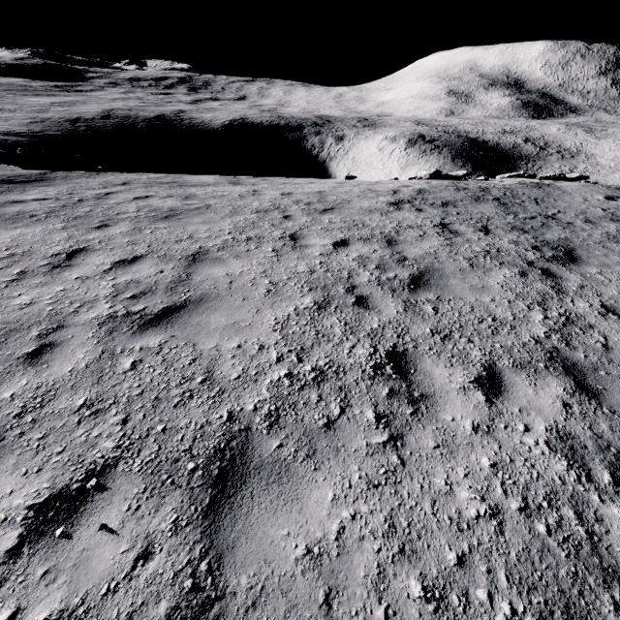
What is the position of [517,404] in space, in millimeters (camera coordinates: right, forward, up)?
(2222, 3314, -1010)

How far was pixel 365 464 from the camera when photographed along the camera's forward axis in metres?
2.66

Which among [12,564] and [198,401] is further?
[198,401]

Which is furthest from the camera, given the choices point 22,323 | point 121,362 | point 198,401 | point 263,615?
point 22,323

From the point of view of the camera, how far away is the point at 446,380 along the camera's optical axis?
3541 mm

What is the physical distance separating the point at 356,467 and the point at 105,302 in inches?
157

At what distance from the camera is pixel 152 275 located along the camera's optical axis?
5.09 metres

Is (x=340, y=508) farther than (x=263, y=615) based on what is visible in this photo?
Yes

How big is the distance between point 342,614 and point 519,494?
1.69 metres

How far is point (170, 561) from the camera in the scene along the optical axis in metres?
2.04

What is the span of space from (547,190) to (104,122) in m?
96.0

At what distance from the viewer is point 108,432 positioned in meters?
2.76

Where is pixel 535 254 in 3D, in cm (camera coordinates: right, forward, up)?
(498, 686, 123)

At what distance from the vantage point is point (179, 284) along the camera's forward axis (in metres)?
4.91

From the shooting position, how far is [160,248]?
19.5 ft

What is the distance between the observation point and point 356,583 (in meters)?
2.01

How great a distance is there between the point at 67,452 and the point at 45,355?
1476mm

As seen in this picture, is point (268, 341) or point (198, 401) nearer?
point (198, 401)

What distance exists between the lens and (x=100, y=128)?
237 ft

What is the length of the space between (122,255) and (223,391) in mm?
3925

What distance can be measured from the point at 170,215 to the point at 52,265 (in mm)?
2970

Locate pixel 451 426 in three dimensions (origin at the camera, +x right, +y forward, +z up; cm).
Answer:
(139, 303, -114)

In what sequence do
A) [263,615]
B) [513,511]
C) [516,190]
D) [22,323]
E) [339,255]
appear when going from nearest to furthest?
1. [263,615]
2. [513,511]
3. [22,323]
4. [339,255]
5. [516,190]
